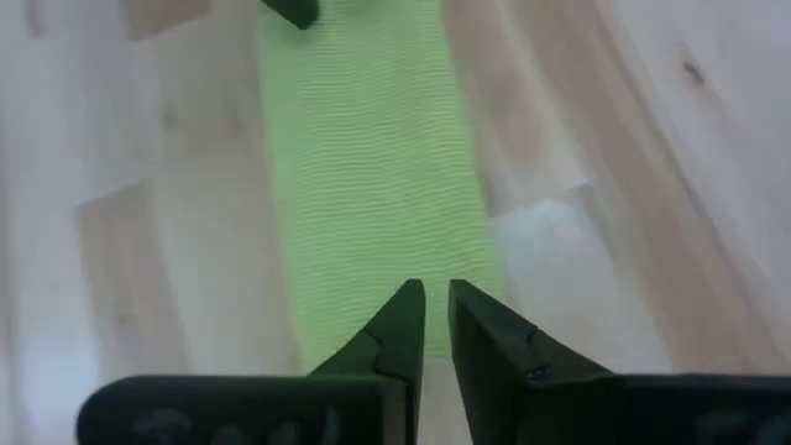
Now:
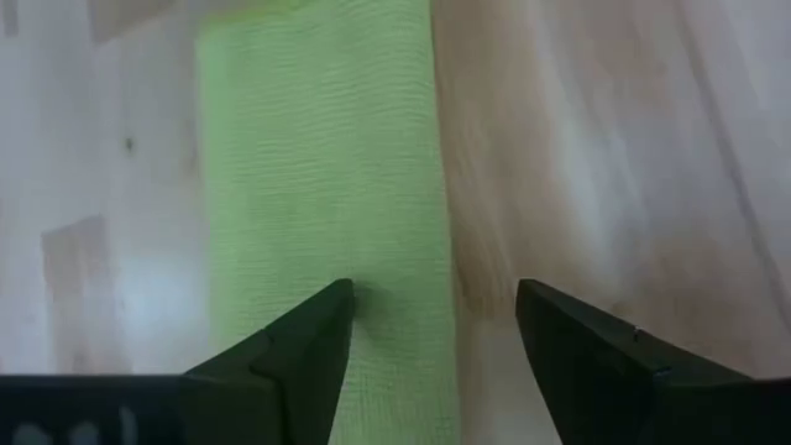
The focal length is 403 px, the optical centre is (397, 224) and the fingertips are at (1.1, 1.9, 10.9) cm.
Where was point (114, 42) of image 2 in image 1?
[152, 38]
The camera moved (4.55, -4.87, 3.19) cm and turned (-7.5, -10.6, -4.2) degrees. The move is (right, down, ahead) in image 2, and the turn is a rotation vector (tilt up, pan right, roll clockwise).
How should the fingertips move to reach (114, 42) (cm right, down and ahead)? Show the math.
In image 1: (152, 38)
Lens distortion: small
Without the rotation = (152, 38) rotated by (7.5, 10.6, 4.2) degrees = (247, -25)
Shift in x = 247 - 114 = 133 px
Pixels from centre = 247 - 397 = -150 px
Depth = (focal length * move right - pixels from centre * move ahead) / shift = (403 * 4.55 - (-150) * 3.19) / 133 = (1833.65 - (-478.5)) / 133 = 2312.15 / 133 = 17.4 cm
Right of the camera ~ -12.4 cm
Down from the camera ~ -8.0 cm
From the fingertips = (right, down, depth) - fingertips = (-12.4, -8.0, 17.4) - (1.1, 1.9, 10.9) = (-13.5, -9.9, 6.5) cm
Would the fingertips close on that exact spot? no
